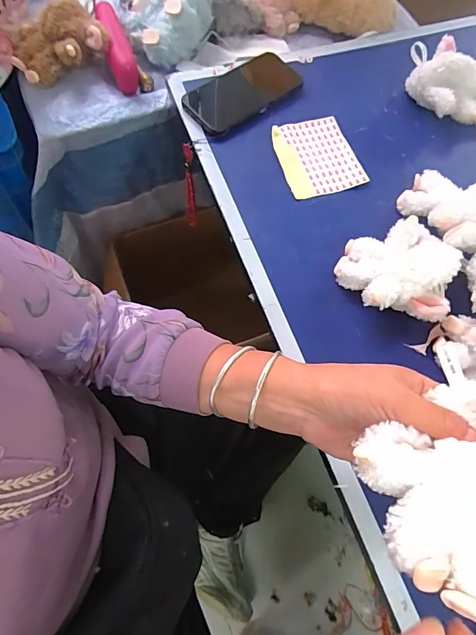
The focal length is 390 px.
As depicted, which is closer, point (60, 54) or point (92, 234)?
point (60, 54)

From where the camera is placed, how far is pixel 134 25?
1.869ft

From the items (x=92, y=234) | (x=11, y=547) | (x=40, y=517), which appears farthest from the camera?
(x=92, y=234)

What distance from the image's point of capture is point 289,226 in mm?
475

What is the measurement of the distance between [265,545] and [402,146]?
0.795 metres

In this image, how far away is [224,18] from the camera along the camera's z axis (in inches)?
23.22

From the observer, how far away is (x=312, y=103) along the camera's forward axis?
0.547 metres

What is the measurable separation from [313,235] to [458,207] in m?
0.161

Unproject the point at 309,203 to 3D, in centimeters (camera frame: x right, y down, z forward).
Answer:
(8.9, -14.2, 49.1)

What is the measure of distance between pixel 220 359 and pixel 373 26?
602 mm

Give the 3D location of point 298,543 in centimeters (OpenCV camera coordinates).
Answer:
(12.9, 48.6, 82.7)

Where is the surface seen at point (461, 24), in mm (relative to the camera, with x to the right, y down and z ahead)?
(365, -477, 654)

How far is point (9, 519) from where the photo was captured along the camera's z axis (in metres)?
0.241

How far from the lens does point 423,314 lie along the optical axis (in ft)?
1.331

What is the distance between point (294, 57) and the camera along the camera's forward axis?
1.924ft

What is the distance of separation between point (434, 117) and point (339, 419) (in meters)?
0.505

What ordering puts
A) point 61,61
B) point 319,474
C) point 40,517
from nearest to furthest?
1. point 40,517
2. point 61,61
3. point 319,474

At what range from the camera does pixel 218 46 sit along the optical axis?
0.611 m

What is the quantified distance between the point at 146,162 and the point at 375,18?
0.412 metres

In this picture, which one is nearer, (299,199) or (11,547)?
(11,547)

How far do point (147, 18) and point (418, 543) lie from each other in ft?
2.281

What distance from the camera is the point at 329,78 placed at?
57.4 cm

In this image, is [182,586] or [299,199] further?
[299,199]
